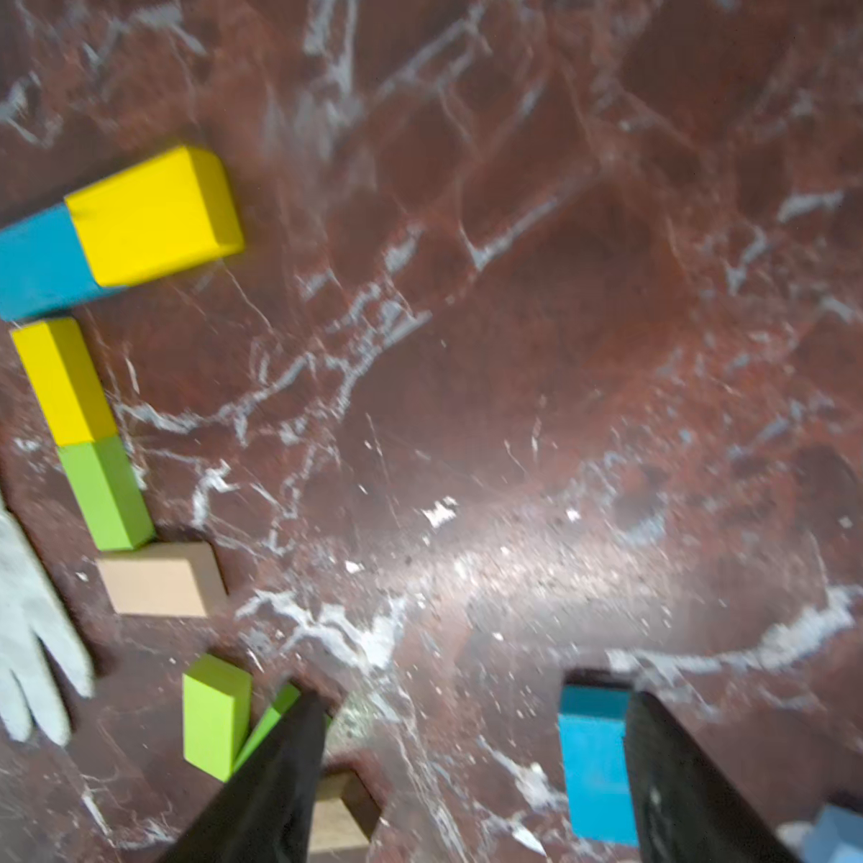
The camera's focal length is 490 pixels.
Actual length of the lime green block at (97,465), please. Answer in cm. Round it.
Approximately 5 cm.
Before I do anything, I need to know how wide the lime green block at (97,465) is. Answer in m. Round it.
Somewhere near 0.03 m.
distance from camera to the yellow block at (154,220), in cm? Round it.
17 cm from the camera.
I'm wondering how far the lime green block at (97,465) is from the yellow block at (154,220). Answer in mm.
Best guess: 111 mm.
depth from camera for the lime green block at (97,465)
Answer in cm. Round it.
It's about 22 cm away.
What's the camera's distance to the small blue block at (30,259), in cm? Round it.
Roughly 19 cm.
